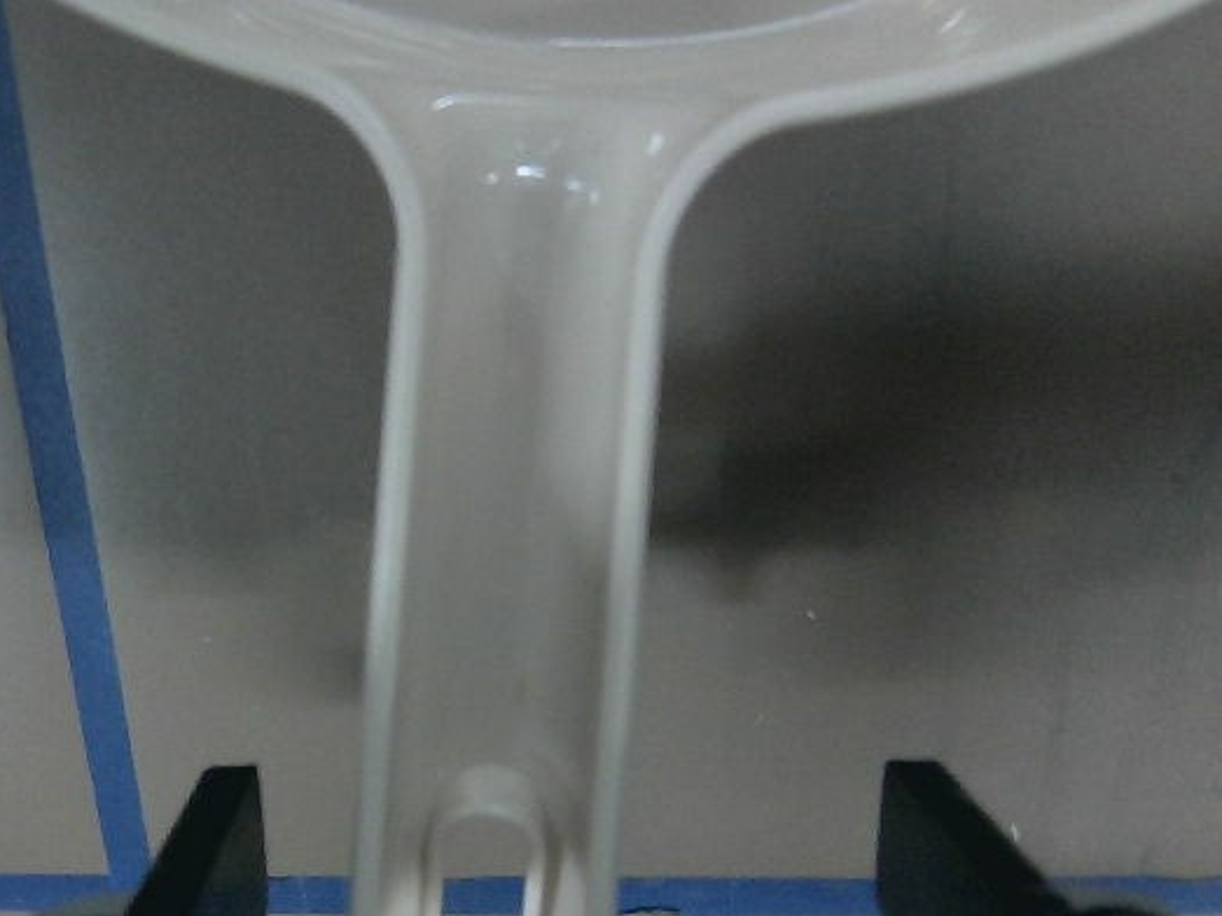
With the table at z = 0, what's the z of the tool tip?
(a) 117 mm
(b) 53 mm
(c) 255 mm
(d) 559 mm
(b) 53 mm
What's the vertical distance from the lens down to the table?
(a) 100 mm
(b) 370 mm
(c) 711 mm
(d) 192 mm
(d) 192 mm
